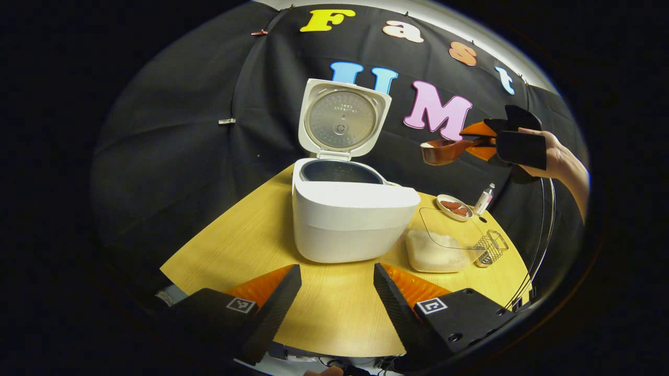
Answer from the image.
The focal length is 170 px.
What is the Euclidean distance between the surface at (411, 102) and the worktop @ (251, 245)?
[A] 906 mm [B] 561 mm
A
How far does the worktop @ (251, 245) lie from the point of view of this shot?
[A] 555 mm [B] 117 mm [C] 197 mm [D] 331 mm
D
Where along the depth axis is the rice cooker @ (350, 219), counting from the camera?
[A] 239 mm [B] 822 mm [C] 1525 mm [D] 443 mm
A
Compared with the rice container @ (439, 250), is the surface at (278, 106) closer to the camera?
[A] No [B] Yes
A
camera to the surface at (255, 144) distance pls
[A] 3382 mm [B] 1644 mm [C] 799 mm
C
